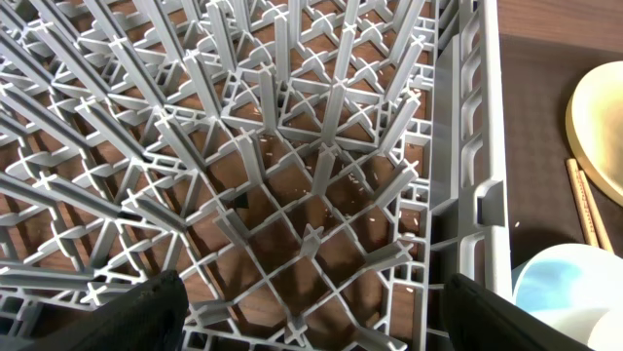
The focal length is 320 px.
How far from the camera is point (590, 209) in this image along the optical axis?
0.291 metres

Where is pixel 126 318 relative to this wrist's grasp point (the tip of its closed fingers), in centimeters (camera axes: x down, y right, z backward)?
(-0.2, -4.1, 2.6)

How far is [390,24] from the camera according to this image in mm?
343

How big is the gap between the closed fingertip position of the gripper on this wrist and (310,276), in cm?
16.8

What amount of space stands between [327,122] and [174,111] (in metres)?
0.143

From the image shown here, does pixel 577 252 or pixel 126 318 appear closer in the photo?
pixel 126 318

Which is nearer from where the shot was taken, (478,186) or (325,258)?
(478,186)

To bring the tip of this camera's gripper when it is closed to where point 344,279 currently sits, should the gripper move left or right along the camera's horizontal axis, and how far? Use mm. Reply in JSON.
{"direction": "right", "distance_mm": 25}

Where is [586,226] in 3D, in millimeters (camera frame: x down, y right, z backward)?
(46, 247, -285)

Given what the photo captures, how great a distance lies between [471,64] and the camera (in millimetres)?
260

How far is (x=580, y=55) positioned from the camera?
0.362m

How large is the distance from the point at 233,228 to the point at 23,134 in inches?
8.79

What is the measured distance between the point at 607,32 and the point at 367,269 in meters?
0.429

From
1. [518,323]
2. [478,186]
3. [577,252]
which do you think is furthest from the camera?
[577,252]

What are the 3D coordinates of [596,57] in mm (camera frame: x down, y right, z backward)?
(-137, 326, -362)

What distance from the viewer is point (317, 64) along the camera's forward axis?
313 millimetres

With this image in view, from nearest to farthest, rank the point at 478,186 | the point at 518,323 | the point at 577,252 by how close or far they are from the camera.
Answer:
the point at 518,323 → the point at 478,186 → the point at 577,252

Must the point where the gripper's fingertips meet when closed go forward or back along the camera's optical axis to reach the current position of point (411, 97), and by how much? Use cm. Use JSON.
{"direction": "forward", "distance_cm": 12.2}

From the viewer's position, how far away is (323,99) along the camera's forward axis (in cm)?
30.6

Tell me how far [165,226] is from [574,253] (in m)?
0.302

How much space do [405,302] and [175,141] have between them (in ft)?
0.707

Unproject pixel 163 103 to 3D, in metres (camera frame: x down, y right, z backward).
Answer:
(-0.066, -0.139, -0.288)

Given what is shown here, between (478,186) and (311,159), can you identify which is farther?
(311,159)

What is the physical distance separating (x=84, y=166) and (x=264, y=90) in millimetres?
168

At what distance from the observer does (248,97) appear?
30.0cm

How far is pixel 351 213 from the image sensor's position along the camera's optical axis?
0.278 m

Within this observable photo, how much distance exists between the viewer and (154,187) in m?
0.256
